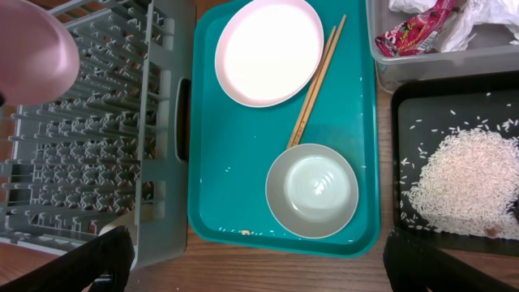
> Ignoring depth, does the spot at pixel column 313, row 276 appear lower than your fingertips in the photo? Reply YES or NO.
YES
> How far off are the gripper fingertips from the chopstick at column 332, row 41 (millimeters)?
367 mm
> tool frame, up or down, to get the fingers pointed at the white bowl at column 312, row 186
down
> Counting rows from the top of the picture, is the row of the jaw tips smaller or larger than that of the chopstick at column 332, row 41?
larger
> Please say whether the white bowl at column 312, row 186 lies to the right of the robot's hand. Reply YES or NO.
YES
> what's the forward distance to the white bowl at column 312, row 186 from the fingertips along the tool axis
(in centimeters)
24.7 cm
